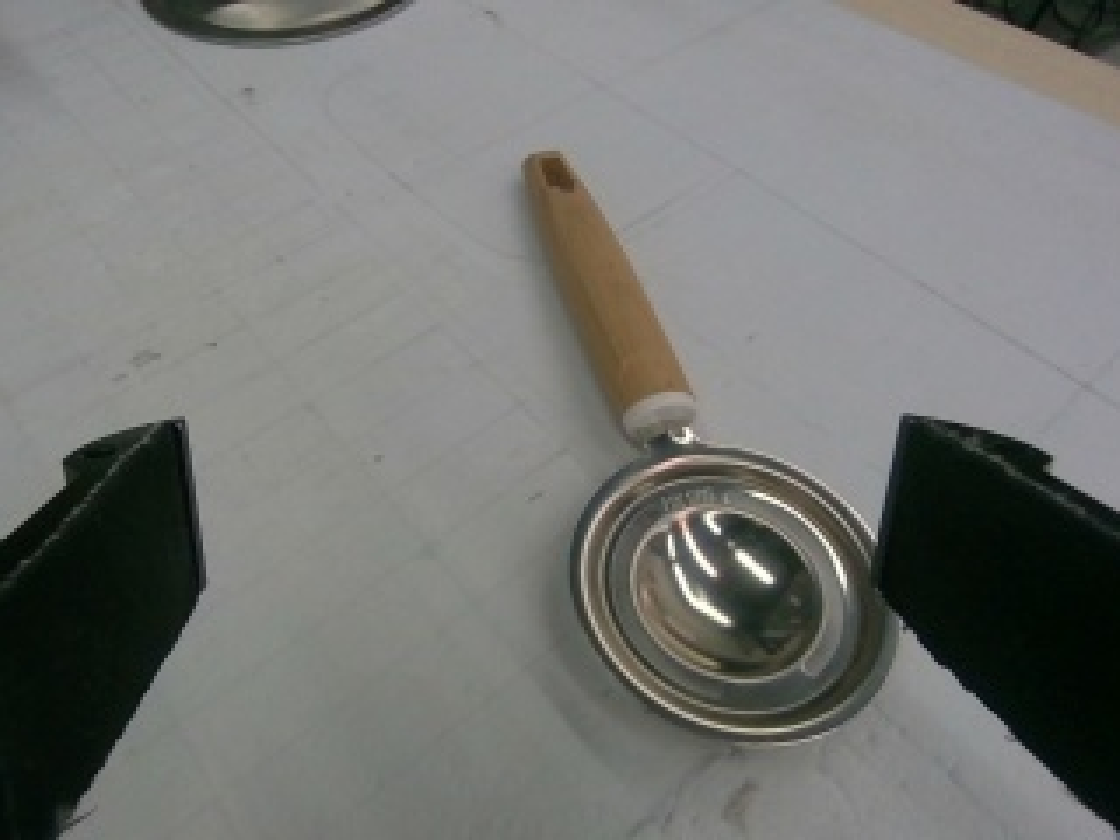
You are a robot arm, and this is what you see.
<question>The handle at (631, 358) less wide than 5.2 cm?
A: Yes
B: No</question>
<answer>A</answer>
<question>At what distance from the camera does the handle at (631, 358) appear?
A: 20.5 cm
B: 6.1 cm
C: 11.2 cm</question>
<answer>A</answer>
